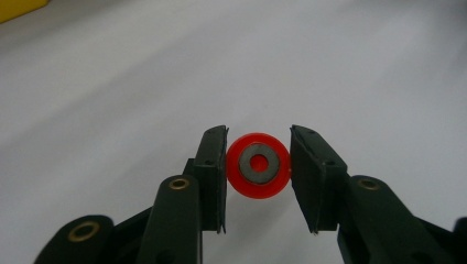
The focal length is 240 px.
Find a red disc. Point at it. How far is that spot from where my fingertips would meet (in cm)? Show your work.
Where the fingertips would meet: at (254, 147), depth ≈ 11.4 cm
Red disc: at (254, 190), depth ≈ 9.0 cm
Ahead = object depth - fingertip depth = 9.0 - 11.4 = -2.4 cm
Right of the fingertips ≈ -0.2 cm
Down from the fingertips ≈ 1.5 cm
Total distance = √(ahead² + right² + down²) = √((-2.4)² + (-0.2)² + 1.5²) = 2.8 cm
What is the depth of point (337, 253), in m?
0.131
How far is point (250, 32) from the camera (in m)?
0.210
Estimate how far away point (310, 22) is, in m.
0.222
